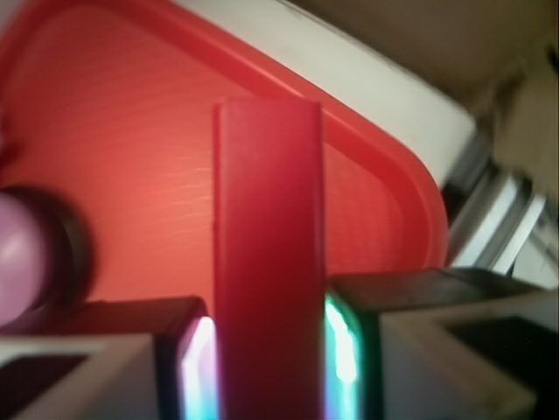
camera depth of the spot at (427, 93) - 17.2 cm
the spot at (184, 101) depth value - 17.5 cm
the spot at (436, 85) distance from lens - 17.4 cm
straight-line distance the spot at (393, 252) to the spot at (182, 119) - 15.0 cm
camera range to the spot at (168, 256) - 17.5 cm
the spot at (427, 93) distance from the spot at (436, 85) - 0.9 cm
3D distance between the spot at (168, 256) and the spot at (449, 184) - 17.5 cm
